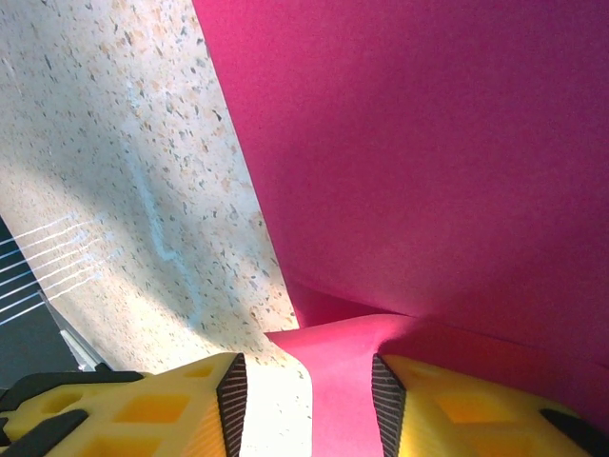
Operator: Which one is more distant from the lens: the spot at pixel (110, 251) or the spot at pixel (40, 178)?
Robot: the spot at pixel (40, 178)
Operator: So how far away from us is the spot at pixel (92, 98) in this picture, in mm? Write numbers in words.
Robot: one hundred thirty-six millimetres
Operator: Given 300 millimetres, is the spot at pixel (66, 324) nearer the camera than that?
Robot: no
